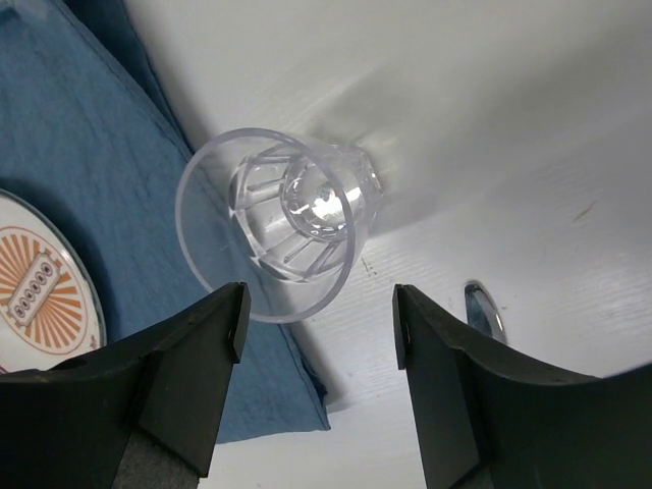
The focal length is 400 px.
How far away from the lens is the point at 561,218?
0.680ft

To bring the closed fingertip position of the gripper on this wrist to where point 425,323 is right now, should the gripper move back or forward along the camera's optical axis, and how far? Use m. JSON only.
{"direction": "back", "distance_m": 0.043}

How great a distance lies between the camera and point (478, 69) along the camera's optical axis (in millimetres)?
200

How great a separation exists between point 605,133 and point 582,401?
19.3 centimetres

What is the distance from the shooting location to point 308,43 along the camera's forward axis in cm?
22.3

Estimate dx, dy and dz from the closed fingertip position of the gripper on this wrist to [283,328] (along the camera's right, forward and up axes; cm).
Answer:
(-2.9, 12.5, -4.1)

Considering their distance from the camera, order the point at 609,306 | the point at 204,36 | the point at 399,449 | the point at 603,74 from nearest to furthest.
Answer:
the point at 603,74 < the point at 609,306 < the point at 204,36 < the point at 399,449

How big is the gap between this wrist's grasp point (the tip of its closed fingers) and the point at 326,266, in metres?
0.091

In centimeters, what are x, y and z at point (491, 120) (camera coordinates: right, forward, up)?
(8.1, 20.5, 6.2)

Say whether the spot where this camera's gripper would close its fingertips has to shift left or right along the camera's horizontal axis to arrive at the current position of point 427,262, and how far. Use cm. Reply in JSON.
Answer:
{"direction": "right", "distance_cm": 6.1}

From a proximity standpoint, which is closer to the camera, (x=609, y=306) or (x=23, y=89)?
(x=609, y=306)

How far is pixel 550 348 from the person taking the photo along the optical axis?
0.749 feet

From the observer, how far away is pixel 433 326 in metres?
0.099

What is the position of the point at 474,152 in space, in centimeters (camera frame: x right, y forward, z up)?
(7.4, 21.2, 4.7)

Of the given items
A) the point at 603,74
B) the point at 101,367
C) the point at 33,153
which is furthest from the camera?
the point at 33,153

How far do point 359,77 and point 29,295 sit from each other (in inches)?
13.85

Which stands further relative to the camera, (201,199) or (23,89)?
(23,89)

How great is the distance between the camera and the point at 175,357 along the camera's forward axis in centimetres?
9.0

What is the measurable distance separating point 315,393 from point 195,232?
154 millimetres

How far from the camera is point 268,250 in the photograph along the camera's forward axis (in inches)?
9.34

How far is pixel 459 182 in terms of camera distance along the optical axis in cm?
21.8

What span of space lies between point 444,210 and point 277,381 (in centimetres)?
17.2

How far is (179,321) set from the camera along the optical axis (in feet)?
0.339

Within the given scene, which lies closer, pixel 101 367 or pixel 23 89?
pixel 101 367

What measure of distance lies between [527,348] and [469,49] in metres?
0.169

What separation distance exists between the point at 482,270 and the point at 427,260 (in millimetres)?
31

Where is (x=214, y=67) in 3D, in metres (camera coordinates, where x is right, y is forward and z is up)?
(-0.074, 0.245, 0.107)
